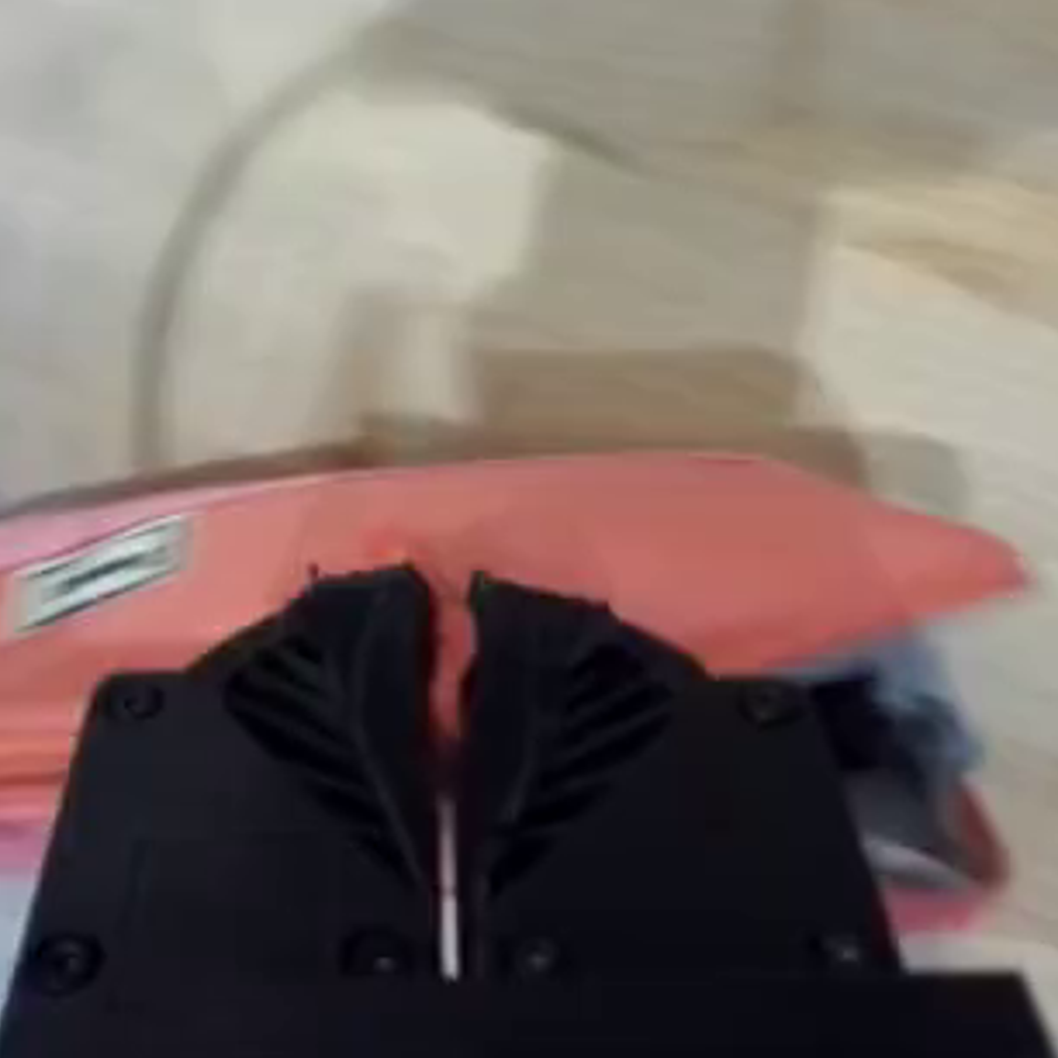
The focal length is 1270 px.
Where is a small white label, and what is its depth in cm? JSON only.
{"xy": [133, 561], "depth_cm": 24.9}
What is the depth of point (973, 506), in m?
0.29
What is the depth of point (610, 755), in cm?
16.2
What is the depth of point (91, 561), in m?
0.25
